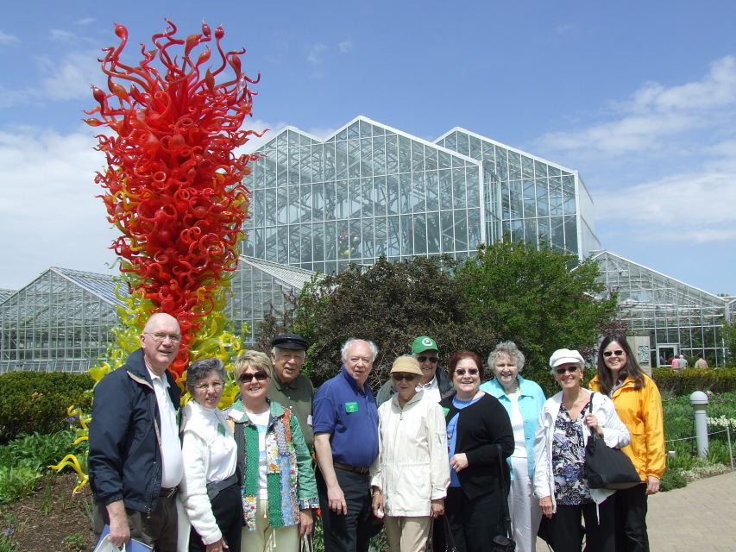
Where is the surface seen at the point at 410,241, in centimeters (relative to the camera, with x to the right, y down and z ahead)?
(191, -154, 3077)

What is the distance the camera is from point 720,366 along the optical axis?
3247 cm

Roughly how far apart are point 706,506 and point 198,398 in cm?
647

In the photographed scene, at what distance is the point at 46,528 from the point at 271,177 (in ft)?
93.7

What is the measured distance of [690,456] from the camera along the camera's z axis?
10.2m

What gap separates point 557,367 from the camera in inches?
167

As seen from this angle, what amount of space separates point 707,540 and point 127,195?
586cm

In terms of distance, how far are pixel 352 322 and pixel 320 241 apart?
2221 cm

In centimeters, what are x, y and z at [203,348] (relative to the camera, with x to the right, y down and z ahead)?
(-115, 50, 476)

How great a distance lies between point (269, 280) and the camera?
25.2 m

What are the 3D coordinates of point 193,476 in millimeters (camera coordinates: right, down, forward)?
(-849, 977, 3316)

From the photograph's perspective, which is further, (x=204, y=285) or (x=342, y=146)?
(x=342, y=146)

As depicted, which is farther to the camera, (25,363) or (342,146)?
(342,146)

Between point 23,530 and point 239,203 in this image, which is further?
point 23,530

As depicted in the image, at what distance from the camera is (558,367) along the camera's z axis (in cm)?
423

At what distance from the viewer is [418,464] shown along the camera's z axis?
4.05 meters

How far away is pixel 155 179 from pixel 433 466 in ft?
8.47

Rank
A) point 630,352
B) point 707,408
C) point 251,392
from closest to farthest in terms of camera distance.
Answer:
point 251,392 < point 630,352 < point 707,408

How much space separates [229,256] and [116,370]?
1843 millimetres

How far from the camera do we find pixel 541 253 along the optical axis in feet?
47.7

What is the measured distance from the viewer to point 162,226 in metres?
4.58

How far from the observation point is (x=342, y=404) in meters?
4.14

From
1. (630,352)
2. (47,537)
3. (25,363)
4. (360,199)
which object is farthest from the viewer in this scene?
(360,199)
